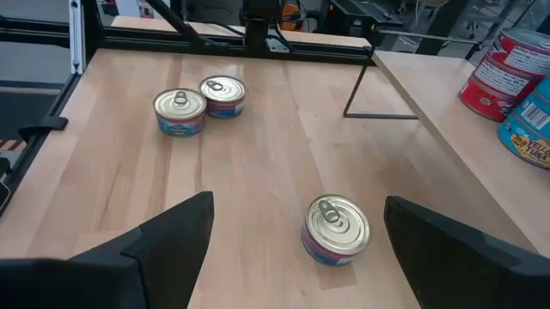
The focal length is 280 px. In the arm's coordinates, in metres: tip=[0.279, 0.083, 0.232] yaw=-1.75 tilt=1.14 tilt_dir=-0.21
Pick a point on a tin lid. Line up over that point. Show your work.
Tin lid: pixel (180, 103)
Spot straight below the gripper: below the picture
Offset right in the picture ≈ -0.156 m
Offset up in the picture ≈ 0.325 m
Picture right, in the arm's axes = (cos(yaw), sin(yaw)) = (cos(-1.75), sin(-1.75)) = (-0.178, -0.984)
Picture up, in the arm's axes = (-sin(yaw), cos(yaw)) = (0.984, -0.178)
Move = offset right × picture right + offset up × picture up = -0.156 × (-0.178, -0.984) + 0.325 × (0.984, -0.178) = (0.348, 0.096) m
Goal = tip + move = (0.279, 0.083) + (0.348, 0.096) = (0.627, 0.179) m
Length of the move = √(0.348² + 0.096²) = 0.361 m
Already lined up (within 0.02 m)? 0.361 ≥ 0.02, so no
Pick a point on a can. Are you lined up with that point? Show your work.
Can: pixel (337, 227)
Spot straight below the gripper: below the picture
Offset right in the picture ≈ 0.084 m
Offset up in the picture ≈ 0.118 m
Picture right, in the arm's axes = (cos(yaw), sin(yaw)) = (cos(-1.75), sin(-1.75)) = (-0.178, -0.984)
Picture up, in the arm's axes = (-sin(yaw), cos(yaw)) = (0.984, -0.178)
Move = offset right × picture right + offset up × picture up = 0.084 × (-0.178, -0.984) + 0.118 × (0.984, -0.178) = (0.101, -0.104) m
Goal = tip + move = (0.279, 0.083) + (0.101, -0.104) = (0.380, -0.021) m
Length of the move = √(0.101² + (-0.104)²) = 0.145 m
Lined up (within 0.02 m)? 0.145 ≥ 0.02, so no
